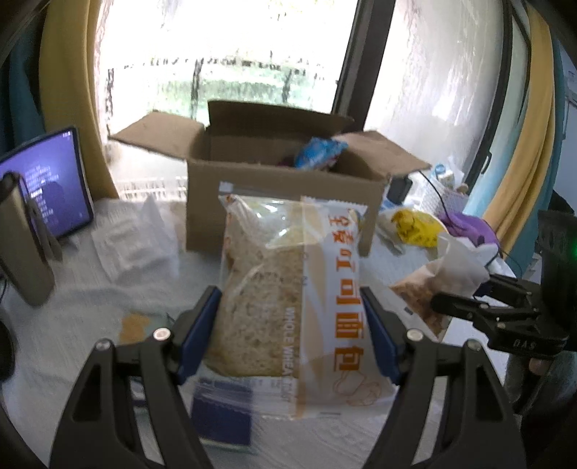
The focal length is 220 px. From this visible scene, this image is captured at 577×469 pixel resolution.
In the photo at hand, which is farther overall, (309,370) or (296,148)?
(296,148)

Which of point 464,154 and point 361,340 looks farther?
point 464,154

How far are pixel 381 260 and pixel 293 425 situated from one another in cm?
29.7

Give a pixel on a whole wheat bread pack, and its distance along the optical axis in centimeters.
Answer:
(288, 288), 9.3 centimeters

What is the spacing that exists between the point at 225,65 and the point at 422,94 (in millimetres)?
544

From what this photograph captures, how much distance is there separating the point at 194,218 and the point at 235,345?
0.19 metres

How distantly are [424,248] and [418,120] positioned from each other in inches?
16.28

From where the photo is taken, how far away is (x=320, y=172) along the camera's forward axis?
26.1cm

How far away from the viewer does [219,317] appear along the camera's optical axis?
0.09 m

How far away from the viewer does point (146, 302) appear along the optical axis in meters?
0.21

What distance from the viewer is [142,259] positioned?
9.88 inches

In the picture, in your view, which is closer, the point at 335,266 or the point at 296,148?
the point at 335,266

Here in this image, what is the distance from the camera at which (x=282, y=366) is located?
0.08m

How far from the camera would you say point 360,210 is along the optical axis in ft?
0.45

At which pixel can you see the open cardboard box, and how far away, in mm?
(270, 177), 244 mm

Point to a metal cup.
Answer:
(24, 246)

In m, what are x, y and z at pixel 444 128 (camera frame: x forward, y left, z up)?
(0.578, -0.556, 0.375)

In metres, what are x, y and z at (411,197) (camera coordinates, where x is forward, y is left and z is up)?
(0.587, -0.368, 0.110)

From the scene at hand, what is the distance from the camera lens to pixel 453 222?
412 millimetres

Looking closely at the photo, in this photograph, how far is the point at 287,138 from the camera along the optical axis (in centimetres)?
44.7

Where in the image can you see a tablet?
[52, 188]
